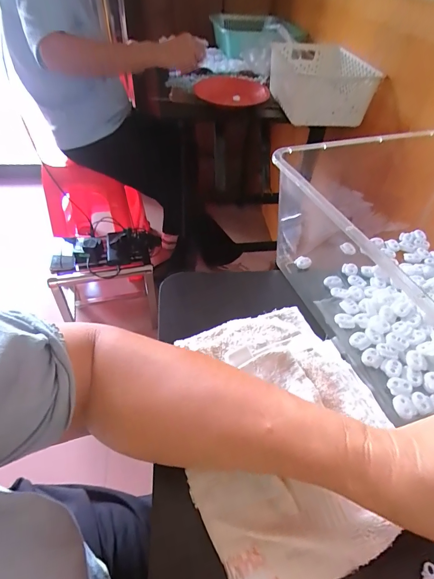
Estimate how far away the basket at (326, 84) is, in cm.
90.9
